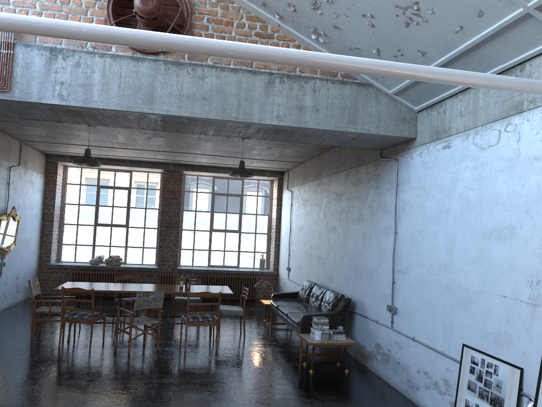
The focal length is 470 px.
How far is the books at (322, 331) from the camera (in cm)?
739.1
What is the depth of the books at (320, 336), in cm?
738.9
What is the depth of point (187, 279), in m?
8.985
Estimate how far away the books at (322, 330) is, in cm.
741.2
